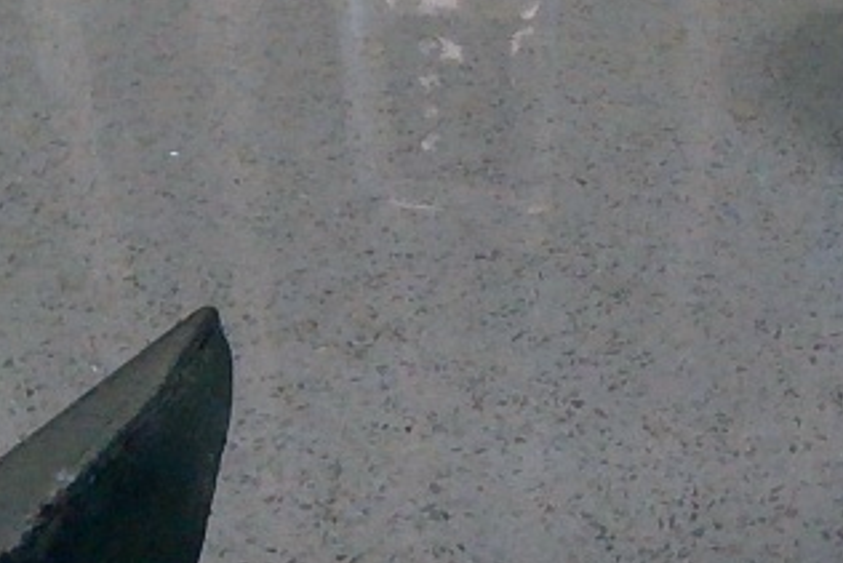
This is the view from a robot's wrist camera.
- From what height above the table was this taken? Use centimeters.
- 21.9 cm
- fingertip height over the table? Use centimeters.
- 14.6 cm
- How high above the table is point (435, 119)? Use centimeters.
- 0.0 cm
